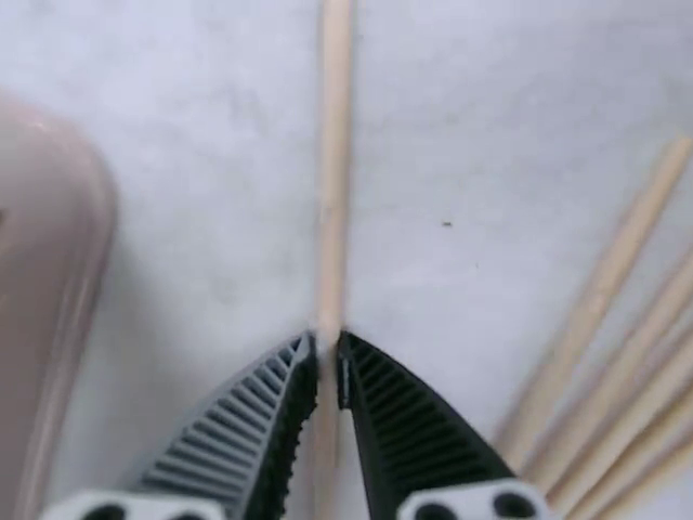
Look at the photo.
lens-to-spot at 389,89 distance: 109 millimeters.
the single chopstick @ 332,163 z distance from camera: 115 millimeters.
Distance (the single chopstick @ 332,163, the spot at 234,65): 30 millimeters.
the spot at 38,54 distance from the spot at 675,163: 146 millimeters.
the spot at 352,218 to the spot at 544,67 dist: 53 millimeters.
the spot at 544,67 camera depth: 105 millimeters.
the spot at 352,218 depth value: 119 millimeters.
